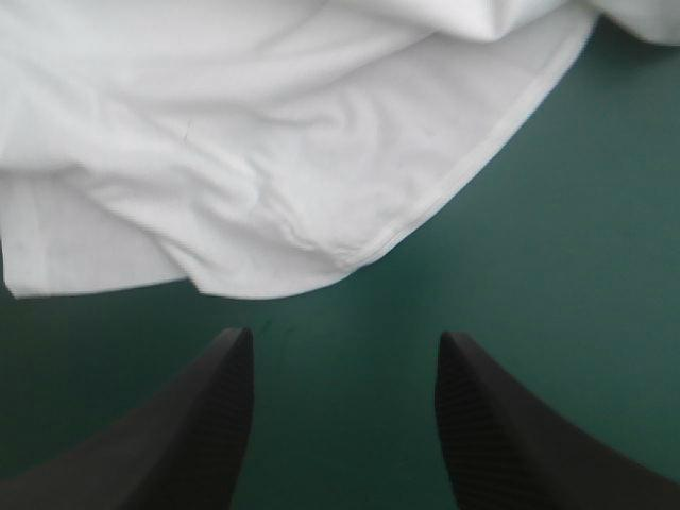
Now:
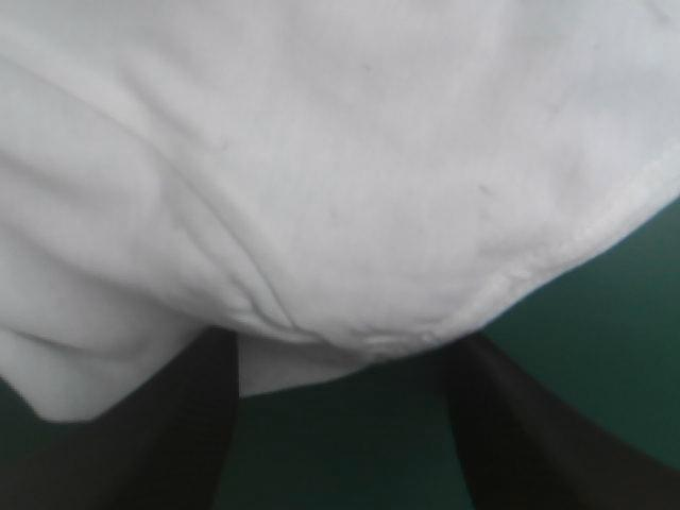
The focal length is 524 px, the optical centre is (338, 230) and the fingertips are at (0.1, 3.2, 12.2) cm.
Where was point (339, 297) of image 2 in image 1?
[324, 228]
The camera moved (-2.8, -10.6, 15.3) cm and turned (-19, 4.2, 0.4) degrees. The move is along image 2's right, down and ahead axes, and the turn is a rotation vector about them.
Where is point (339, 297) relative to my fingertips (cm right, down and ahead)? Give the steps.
Same point in image 1: (324, 228)
Lens distortion: small
With the camera's turn undone = (324, 228) rotated by (19, -4.2, -0.4) degrees = (282, 47)
Parallax in y = 47 − 297 = -250 px
Pixels from centre = 47 − 230 = -183 px
Depth = (focal length × move down − pixels from centre × move ahead) ÷ parallax = (524 × (-10.6) − (-183) × 15.3) ÷ (-250) = (-5554.4 − (-2799.9)) ÷ (-250) = -2754.5 ÷ (-250) = 11.0 cm
Right of the camera = (x − centre x) × depth ÷ focal length = (339 − 338) × 11.0 ÷ 524 = 0.0 cm
Down from the camera = (y − centre y) × depth ÷ focal length = (297 − 230) × 11.0 ÷ 524 = 1.4 cm
Offset = (right, down, depth) − fingertips = (0.0, 1.4, 11.0) − (0.1, 3.2, 12.2) = (-0.1, -1.8, -1.2) cm
If I closed now, would that point be between the fingertips? no
